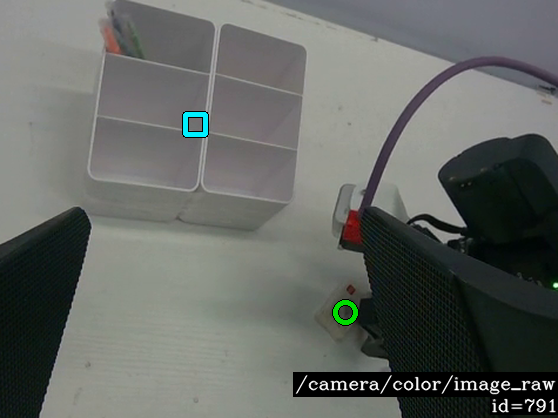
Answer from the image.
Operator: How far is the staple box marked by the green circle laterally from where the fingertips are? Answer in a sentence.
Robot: The lateral offset of the staple box marked by the green circle from the gripper fingertips is 11.1 cm to the right.
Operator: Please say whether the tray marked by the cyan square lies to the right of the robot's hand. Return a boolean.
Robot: False
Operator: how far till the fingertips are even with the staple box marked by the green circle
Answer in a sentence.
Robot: The along-axis distance from the fingertips to the staple box marked by the green circle works out to 11.3 cm.
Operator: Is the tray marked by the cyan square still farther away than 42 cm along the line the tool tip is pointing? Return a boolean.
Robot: False
